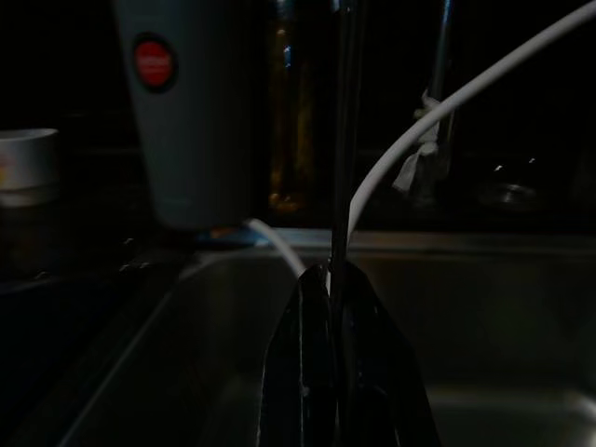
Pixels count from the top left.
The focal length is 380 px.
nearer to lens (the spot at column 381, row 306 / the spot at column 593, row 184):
The spot at column 381, row 306
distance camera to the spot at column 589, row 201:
42.2 cm
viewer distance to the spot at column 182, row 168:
35.4 cm
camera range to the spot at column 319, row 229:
41.3 cm
